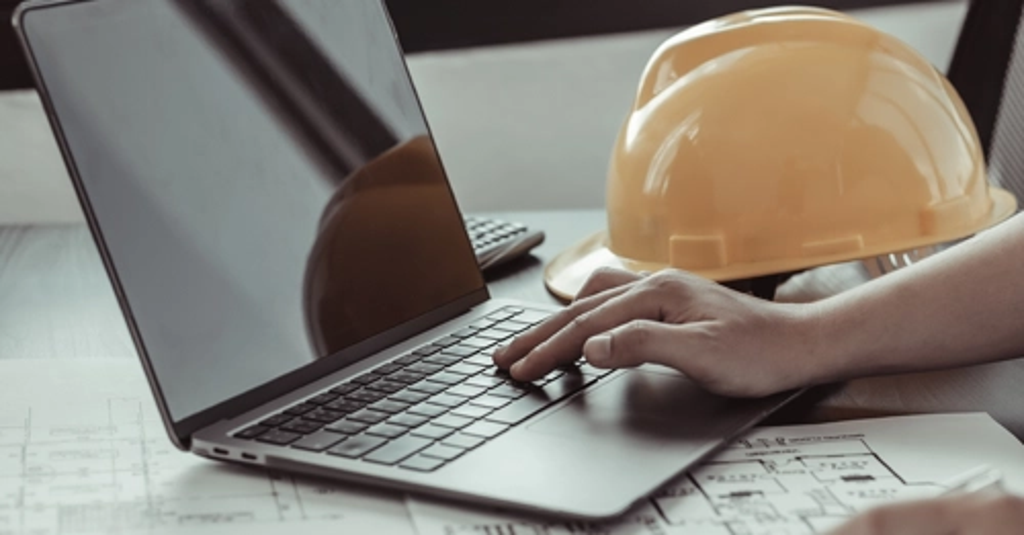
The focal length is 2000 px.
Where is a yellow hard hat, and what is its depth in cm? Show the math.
Location: (787, 152)
Edge pixels: (611, 181), (971, 124)
Apparent size = sqrt((971 - 611)^2 + (181 - 124)^2) = 364 px
Physical size: about 23.0 cm
Depth = focal length * physical size / apparent size = 2000 * 23.0 / 364 = 126.4 cm
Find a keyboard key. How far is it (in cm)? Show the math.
Location: (539, 400)
Edge pixels: (490, 421), (592, 378)
Apparent size = sqrt((592 - 490)^2 + (421 - 378)^2) = 111 px
Physical size: about 5.7 cm
Depth = focal length * physical size / apparent size = 2000 * 5.7 / 111 = 102.7 cm
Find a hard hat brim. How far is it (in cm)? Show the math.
Location: (603, 257)
Edge pixels: (545, 277), (1012, 212)
Apparent size = sqrt((1012 - 545)^2 + (277 - 212)^2) = 472 px
Physical size: about 31.7 cm
Depth = focal length * physical size / apparent size = 2000 * 31.7 / 472 = 134.3 cm
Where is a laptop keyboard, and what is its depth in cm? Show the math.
Location: (427, 402)
Edge pixels: (234, 435), (603, 369)
Apparent size = sqrt((603 - 234)^2 + (435 - 369)^2) = 375 px
Physical size: about 19.1 cm
Depth = focal length * physical size / apparent size = 2000 * 19.1 / 375 = 101.9 cm
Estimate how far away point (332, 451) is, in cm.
95.9
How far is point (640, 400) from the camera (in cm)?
102.4
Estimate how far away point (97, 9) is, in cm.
101.3
